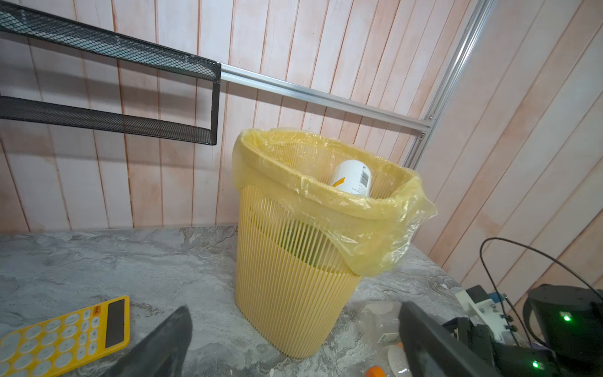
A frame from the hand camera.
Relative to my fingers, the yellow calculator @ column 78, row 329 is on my left.
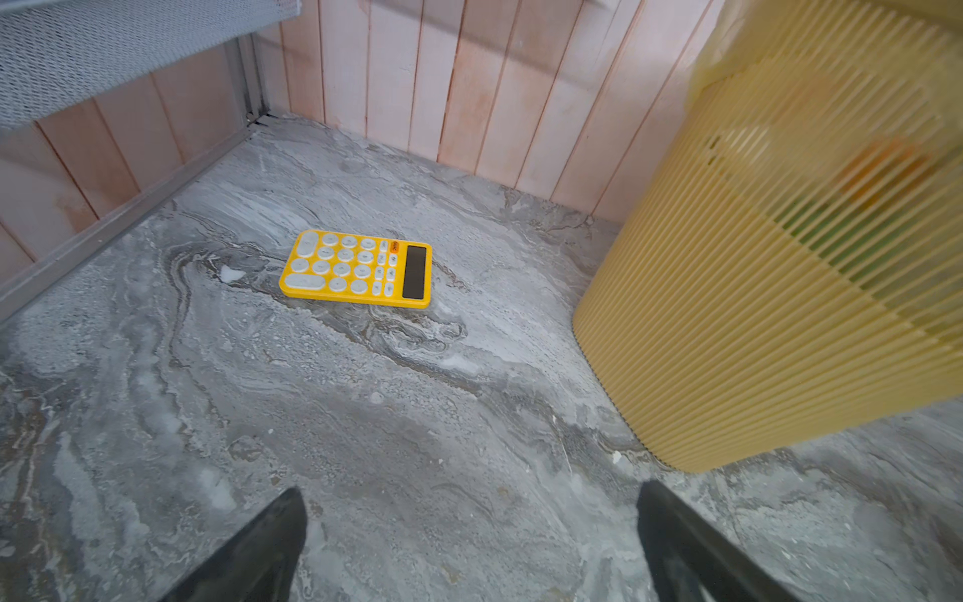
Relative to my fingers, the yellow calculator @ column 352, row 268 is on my left.
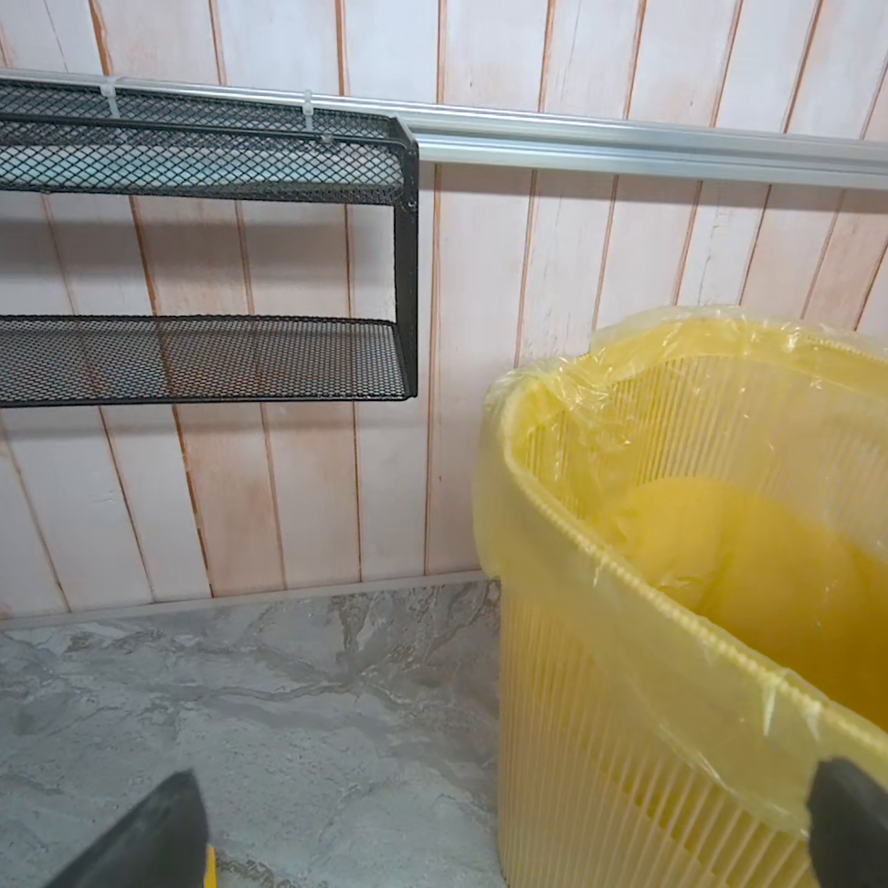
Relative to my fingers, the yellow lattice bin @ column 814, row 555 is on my right.
